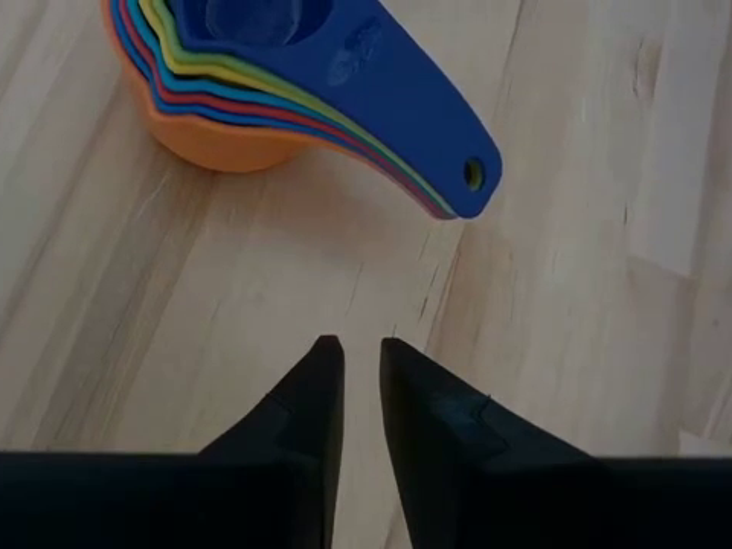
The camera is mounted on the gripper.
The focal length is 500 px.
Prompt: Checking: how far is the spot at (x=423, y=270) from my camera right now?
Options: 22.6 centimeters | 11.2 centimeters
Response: 22.6 centimeters

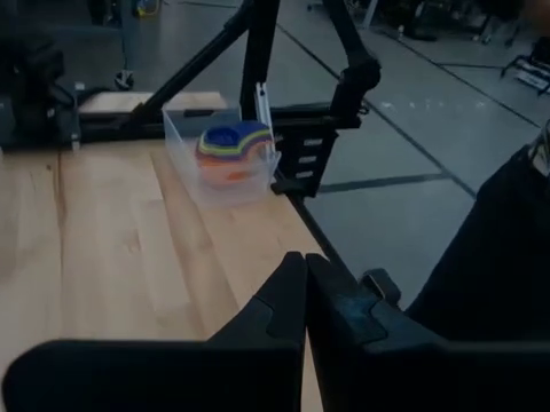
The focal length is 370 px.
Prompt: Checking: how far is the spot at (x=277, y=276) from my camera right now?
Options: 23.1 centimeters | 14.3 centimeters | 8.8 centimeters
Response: 8.8 centimeters

